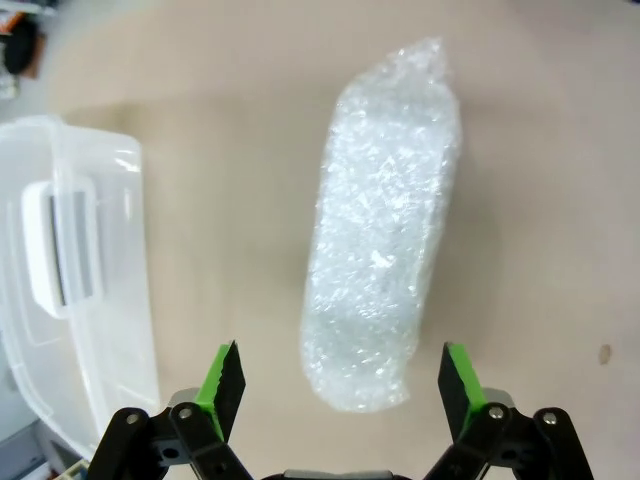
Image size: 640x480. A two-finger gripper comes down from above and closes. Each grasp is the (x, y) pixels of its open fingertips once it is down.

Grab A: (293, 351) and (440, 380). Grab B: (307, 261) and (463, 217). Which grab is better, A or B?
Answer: B

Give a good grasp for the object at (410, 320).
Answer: [[312, 222], [458, 249]]

